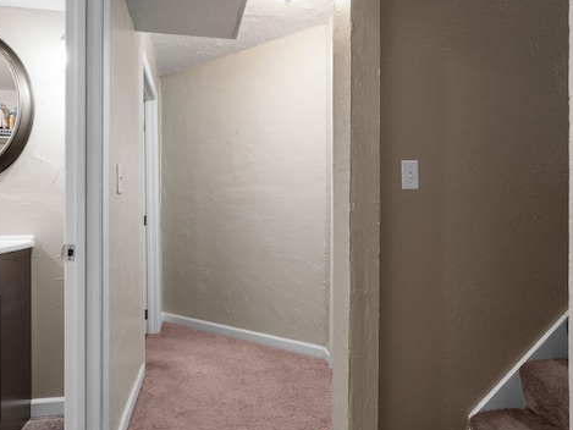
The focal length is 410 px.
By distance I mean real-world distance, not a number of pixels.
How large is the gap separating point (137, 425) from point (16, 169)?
1.38 meters

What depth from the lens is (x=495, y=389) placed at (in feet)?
5.48

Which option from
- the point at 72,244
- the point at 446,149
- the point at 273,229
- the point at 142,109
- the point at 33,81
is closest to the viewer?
the point at 72,244

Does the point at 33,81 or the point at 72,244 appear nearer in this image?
the point at 72,244

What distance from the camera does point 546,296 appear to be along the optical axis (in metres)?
1.74

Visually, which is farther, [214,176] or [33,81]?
[214,176]

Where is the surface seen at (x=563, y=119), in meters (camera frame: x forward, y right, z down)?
(1.76, 1.12, -0.39)

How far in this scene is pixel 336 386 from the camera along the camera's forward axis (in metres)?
1.61

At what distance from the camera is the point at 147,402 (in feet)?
6.85

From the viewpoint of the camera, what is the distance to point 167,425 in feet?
6.09

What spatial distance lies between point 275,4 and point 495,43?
4.60 feet

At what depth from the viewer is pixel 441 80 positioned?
1.64 metres

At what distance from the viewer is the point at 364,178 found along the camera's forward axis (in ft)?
4.95

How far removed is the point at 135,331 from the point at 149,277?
137 cm

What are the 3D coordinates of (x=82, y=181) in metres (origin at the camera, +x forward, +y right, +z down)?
(1.33, -0.69, -0.11)

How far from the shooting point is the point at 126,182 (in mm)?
1875

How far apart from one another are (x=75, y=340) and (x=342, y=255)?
0.97 m

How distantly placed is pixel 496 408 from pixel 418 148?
1068 mm

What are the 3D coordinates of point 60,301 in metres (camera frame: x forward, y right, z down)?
(1.99, -1.15, 0.44)

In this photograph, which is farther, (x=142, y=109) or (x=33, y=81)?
(x=142, y=109)

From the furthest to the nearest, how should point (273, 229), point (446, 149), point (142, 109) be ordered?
1. point (273, 229)
2. point (142, 109)
3. point (446, 149)

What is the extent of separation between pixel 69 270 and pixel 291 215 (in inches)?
75.8

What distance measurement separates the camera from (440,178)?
1628mm
